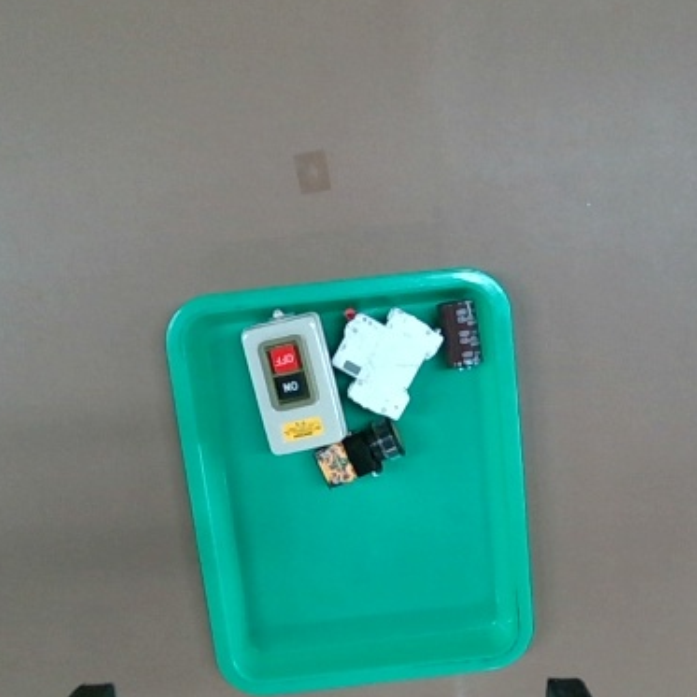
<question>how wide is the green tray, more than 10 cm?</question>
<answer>Yes</answer>
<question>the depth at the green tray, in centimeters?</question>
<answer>61.3 cm</answer>
